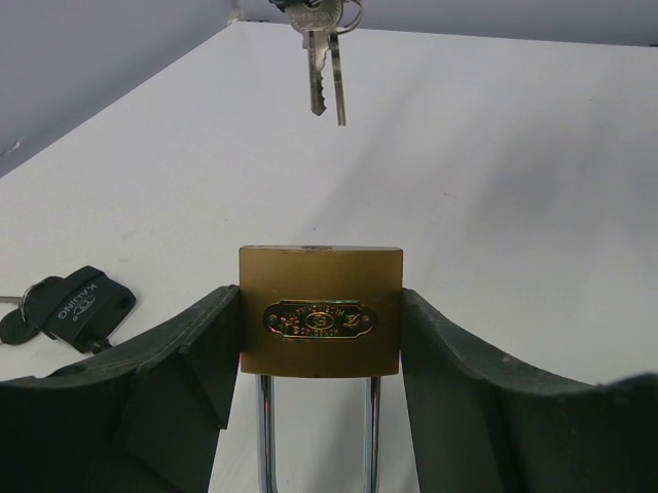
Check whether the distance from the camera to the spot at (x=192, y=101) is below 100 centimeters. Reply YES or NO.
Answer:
YES
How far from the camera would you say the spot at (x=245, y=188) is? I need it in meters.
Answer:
approx. 0.383 meters
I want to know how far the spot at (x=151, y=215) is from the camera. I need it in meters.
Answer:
approx. 0.379 meters
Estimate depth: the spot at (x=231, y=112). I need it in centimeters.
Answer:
approx. 48.5 centimeters
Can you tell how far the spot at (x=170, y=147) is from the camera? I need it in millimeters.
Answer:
approx. 455 millimeters
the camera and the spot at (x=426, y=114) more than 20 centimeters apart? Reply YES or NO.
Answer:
YES
